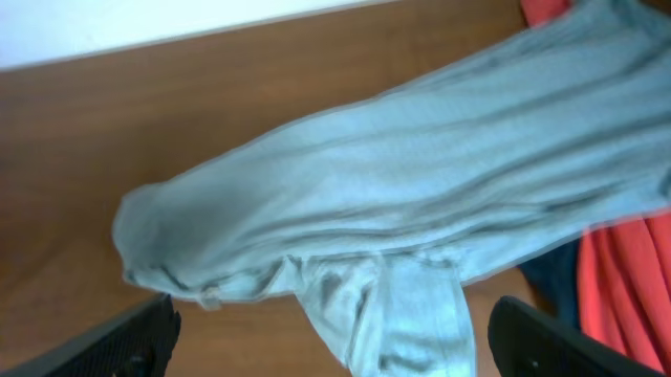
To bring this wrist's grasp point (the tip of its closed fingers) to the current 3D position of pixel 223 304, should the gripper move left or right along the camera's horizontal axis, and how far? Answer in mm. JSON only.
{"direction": "left", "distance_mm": 113}

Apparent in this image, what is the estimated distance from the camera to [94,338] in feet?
0.215

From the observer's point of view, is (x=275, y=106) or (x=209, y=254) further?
(x=275, y=106)

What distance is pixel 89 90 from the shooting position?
502mm

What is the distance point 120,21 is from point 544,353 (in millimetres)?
617

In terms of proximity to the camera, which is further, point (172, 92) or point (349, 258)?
point (172, 92)

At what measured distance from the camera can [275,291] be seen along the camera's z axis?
0.351 metres

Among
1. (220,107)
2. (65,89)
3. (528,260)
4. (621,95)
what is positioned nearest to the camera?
(528,260)

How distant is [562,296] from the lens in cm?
29.4

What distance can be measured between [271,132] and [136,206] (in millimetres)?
187

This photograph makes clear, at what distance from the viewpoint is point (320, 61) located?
462 mm

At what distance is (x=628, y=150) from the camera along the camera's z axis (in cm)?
32.3

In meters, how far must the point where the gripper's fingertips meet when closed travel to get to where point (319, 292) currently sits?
0.260

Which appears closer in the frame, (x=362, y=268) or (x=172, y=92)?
(x=362, y=268)

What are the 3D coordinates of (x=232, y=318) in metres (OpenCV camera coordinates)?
(-0.102, 0.135, 0.347)

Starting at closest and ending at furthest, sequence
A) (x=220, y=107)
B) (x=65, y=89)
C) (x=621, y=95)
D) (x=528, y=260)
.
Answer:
(x=528, y=260) → (x=621, y=95) → (x=220, y=107) → (x=65, y=89)

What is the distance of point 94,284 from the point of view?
38.2 centimetres

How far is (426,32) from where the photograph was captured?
457mm

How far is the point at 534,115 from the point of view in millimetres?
370

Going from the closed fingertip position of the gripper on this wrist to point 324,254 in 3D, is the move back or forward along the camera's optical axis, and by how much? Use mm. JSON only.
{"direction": "forward", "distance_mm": 262}

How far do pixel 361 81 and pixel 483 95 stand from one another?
0.150m

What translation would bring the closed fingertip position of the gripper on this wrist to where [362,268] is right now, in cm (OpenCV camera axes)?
(3.0, 4.8, 25.1)

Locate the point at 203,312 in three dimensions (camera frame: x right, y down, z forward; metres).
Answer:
(-0.134, 0.131, 0.353)

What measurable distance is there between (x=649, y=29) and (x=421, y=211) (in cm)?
33.8

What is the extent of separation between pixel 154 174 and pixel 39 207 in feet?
0.517

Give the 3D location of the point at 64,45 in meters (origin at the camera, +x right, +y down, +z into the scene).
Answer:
(-0.413, -0.219, 0.518)

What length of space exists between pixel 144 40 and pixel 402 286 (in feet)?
1.713
